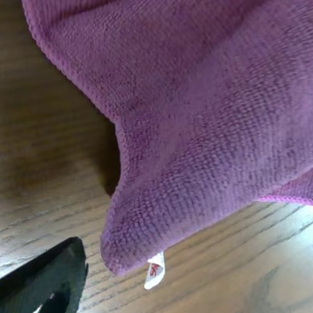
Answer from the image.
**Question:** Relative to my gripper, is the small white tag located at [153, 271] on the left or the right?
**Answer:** Left!

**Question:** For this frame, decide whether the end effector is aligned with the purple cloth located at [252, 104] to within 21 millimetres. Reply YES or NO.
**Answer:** NO

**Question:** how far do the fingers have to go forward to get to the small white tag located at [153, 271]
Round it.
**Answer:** Estimated 0.04 metres.

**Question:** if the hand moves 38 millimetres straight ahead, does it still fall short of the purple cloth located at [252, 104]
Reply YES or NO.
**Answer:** NO

